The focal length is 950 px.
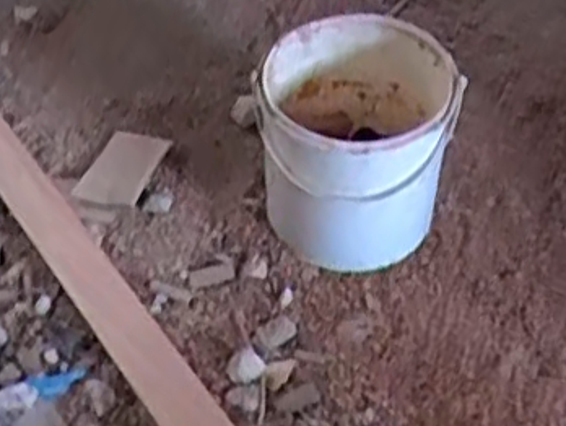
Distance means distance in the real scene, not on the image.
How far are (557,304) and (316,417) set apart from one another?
274 millimetres

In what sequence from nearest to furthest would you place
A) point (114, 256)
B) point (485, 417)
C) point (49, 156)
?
1. point (485, 417)
2. point (114, 256)
3. point (49, 156)

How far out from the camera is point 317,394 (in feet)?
2.871

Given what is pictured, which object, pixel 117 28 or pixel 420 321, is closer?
pixel 420 321

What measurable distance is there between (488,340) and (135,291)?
35.2 centimetres

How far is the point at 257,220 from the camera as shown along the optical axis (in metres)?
1.013

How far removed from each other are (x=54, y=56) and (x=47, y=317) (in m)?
0.426

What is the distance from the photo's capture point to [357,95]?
1.035 metres

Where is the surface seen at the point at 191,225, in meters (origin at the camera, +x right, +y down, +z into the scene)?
(-0.099, 0.013, 1.020)

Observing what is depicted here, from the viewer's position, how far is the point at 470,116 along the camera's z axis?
1105 millimetres

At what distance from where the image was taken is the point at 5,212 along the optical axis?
1026 millimetres

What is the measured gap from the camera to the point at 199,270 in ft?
3.214

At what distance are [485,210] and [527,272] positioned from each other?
85 millimetres

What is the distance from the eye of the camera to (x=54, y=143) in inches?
43.64

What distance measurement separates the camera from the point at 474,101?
3.671 ft

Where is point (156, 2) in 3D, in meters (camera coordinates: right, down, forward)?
(-0.170, -0.284, 1.273)

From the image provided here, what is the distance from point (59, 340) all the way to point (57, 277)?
74mm

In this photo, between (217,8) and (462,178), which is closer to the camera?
(462,178)

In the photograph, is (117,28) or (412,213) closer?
(412,213)

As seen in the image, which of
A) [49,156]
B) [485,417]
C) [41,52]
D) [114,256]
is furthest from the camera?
[41,52]

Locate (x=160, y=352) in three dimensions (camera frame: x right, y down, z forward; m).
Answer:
(-0.115, 0.131, 0.884)

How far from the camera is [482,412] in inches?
33.88

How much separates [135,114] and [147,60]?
0.360 ft
